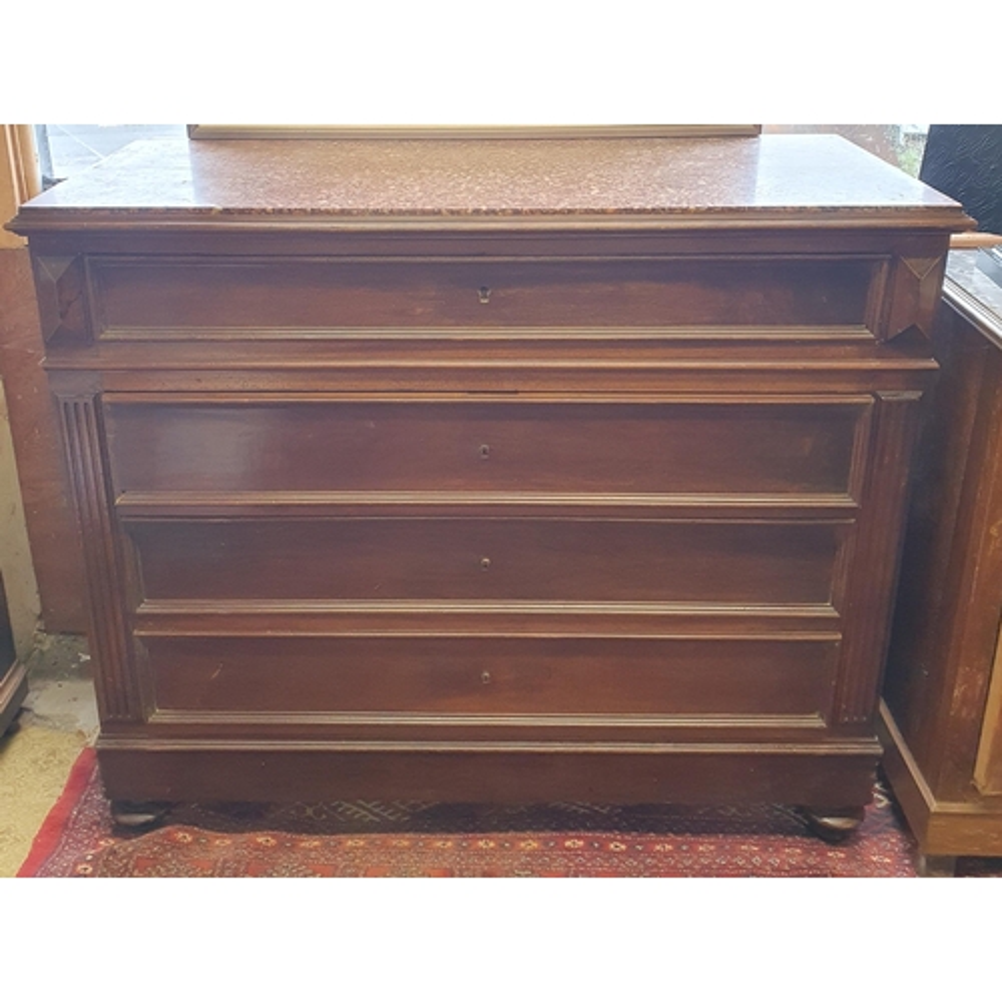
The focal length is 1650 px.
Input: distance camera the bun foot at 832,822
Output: Around 2.46 meters
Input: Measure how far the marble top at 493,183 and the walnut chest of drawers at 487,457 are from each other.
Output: Around 0.37 meters
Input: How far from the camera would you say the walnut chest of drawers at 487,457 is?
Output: Around 2.26 meters
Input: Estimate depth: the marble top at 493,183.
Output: Around 2.25 meters
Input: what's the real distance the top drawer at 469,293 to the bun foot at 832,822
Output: Around 0.97 meters
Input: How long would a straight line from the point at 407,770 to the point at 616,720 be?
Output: Around 0.32 meters
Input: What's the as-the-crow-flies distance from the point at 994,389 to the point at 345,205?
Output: Around 0.89 meters
